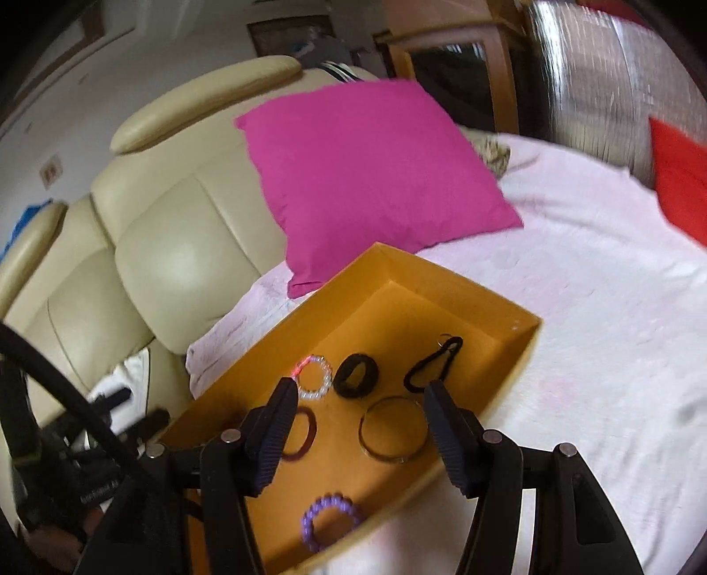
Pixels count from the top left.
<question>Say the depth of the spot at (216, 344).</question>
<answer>approx. 15.0 in</answer>
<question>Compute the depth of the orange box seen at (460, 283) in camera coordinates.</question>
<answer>approx. 9.1 in</answer>
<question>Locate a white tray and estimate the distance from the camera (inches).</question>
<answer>The camera can't see the white tray from here.</answer>
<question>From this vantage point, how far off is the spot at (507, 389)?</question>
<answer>approx. 7.1 in</answer>
